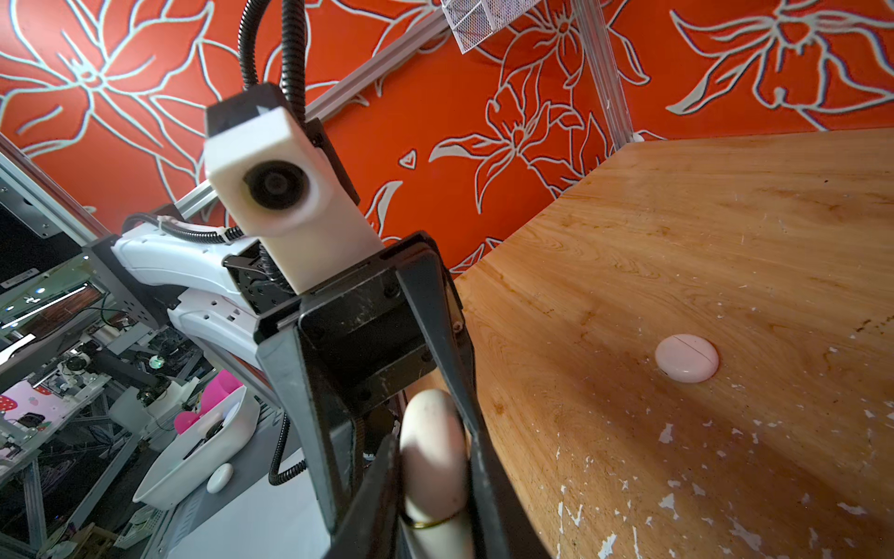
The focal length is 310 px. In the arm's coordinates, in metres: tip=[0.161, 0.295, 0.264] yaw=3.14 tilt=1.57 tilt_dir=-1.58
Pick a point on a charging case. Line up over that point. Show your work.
Charging case: at (434, 436)
Going straight down, the gripper lands at: (439, 451)
Offset right in the picture: about 0.007 m
Offset up in the picture: about -0.008 m (as if seen from straight overhead; perspective puts the point's pixel above the landing spot)
Picture right, in the arm's axes = (cos(yaw), sin(yaw)) = (cos(3.14), sin(3.14)) = (-1.000, 0.002)
Picture up, in the arm's axes = (-sin(yaw), cos(yaw)) = (-0.002, -1.000)
Move = offset right * picture right + offset up * picture up = 0.007 * (-1.000, 0.002) + (-0.008) * (-0.002, -1.000) = (-0.007, 0.008) m
Target = tip + move = (0.161, 0.295) + (-0.007, 0.008) = (0.154, 0.303) m
Length of the move = sqrt((-0.007)^2 + 0.008^2) = 0.011 m
Lined up to begin with (within 0.02 m)? 0.011 < 0.02, so yes
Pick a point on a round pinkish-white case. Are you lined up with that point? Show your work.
Round pinkish-white case: at (687, 357)
Going straight down, the gripper lands at: (439, 451)
Offset right in the picture: about 0.146 m
Offset up in the picture: about 0.179 m
Picture right, in the arm's axes = (cos(yaw), sin(yaw)) = (cos(3.14), sin(3.14)) = (-1.000, 0.002)
Picture up, in the arm's axes = (-sin(yaw), cos(yaw)) = (-0.002, -1.000)
Move = offset right * picture right + offset up * picture up = 0.146 * (-1.000, 0.002) + 0.179 * (-0.002, -1.000) = (-0.146, -0.179) m
Target = tip + move = (0.161, 0.295) + (-0.146, -0.179) = (0.015, 0.116) m
Length of the move = sqrt((-0.146)^2 + (-0.179)^2) = 0.231 m
Lined up (within 0.02 m)? 0.231 >= 0.02, so no
